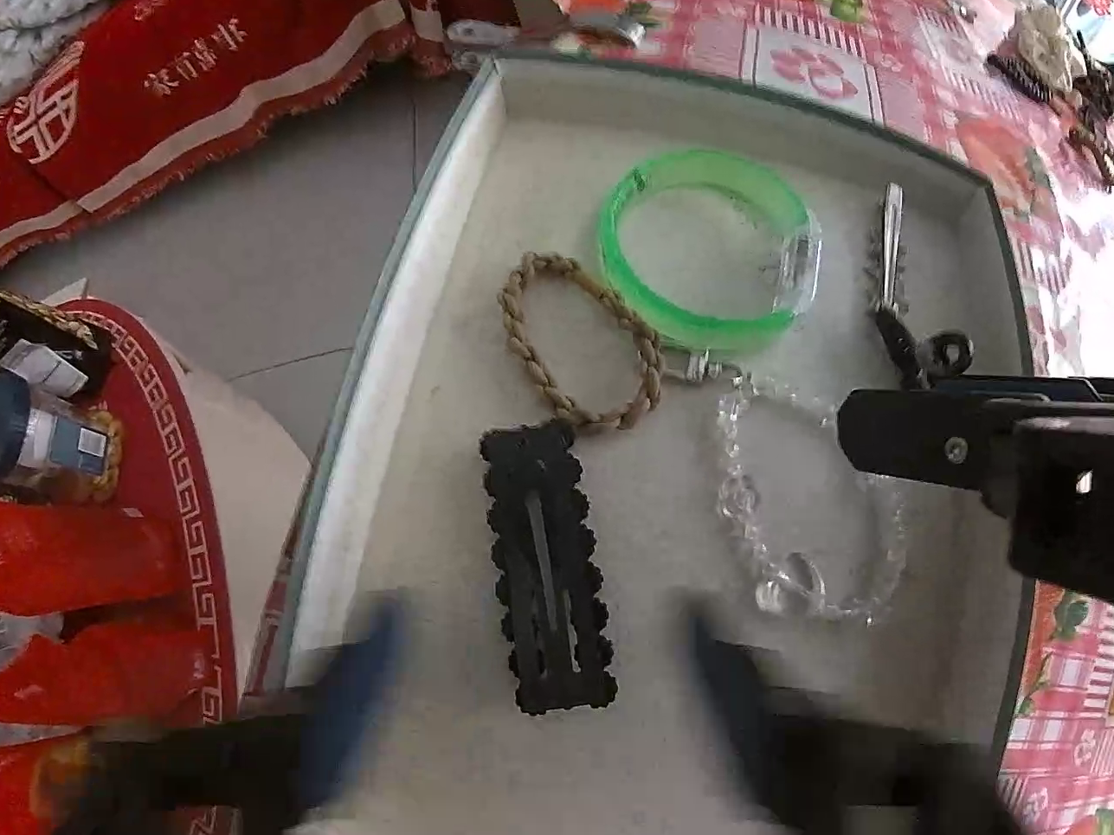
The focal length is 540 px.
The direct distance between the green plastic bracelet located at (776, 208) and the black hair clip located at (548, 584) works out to 0.15 m.
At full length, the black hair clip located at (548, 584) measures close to 0.08 m.
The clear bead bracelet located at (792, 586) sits 0.14 m from the camera.
